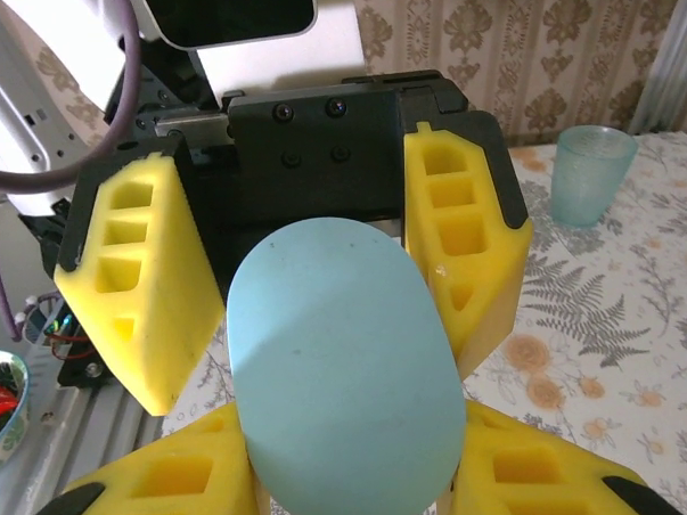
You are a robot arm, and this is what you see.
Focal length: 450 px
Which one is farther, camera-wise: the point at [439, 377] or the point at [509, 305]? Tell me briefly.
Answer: Looks like the point at [509, 305].
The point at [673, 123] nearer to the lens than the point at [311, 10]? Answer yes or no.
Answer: no
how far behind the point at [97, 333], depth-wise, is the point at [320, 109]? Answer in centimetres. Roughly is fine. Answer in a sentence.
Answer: The gap is 4 cm.
